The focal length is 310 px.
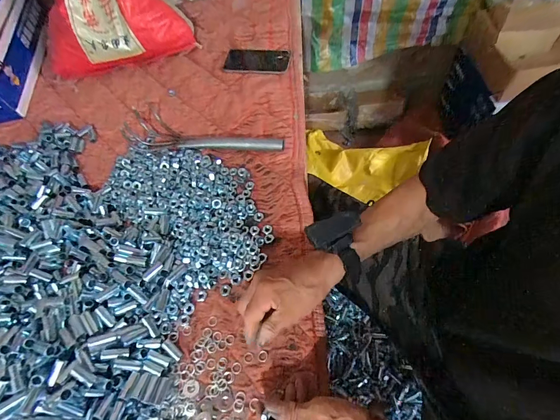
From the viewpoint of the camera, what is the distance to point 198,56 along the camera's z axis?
0.740m

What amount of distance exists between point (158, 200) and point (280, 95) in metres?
0.341

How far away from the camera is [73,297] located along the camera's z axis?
0.443 metres

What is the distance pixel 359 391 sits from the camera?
2.440 feet

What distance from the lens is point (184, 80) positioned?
71.5cm

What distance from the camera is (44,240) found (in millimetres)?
504

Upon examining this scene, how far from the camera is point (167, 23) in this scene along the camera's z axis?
2.199 feet

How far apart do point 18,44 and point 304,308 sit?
820 mm

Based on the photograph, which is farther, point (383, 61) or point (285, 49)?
point (383, 61)

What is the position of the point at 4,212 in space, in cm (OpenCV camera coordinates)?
(-46.5, 0.4, 52.8)

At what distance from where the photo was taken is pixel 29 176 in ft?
1.882

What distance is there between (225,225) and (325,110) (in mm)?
923

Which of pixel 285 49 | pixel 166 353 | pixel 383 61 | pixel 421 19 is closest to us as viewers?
pixel 166 353

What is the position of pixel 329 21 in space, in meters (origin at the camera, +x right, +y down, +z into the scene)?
(0.146, -0.559, 0.928)

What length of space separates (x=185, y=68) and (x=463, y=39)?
92.6 cm

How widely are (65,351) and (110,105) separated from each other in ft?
1.679

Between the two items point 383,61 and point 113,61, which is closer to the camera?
point 113,61

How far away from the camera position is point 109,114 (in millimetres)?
684

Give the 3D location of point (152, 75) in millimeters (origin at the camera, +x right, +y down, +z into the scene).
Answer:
(-287, -302, 703)

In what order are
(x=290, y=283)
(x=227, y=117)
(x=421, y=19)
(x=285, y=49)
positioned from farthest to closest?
(x=421, y=19)
(x=285, y=49)
(x=227, y=117)
(x=290, y=283)

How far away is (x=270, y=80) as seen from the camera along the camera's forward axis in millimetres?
691

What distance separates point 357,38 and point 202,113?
631mm

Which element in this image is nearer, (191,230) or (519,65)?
(191,230)
